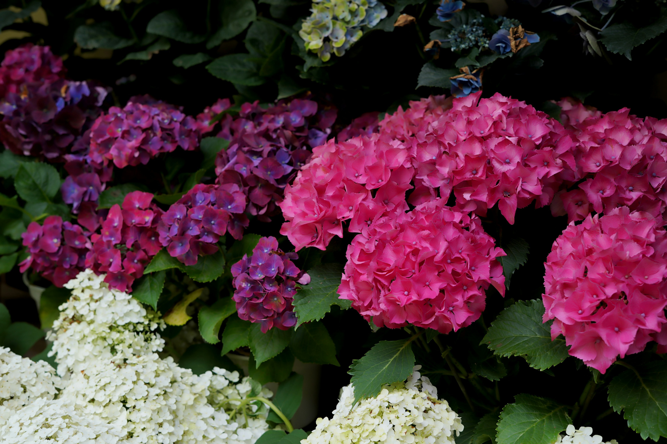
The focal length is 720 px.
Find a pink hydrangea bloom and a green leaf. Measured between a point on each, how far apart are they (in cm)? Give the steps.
Pink hydrangea bloom: pixel (422, 268), depth ≈ 66.2 cm
Green leaf: pixel (525, 335), depth ≈ 68.2 cm
Offset in the image plane ≈ 12.0 cm
Depth offset = 68.2 − 66.2 = 2.0 cm
Total distance = √(offset in the image plane² + depth offset²) = √(12.0² + 2.0²) = 12.2 cm
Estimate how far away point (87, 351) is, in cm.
87.4
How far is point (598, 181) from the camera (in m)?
0.71
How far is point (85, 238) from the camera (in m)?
0.97
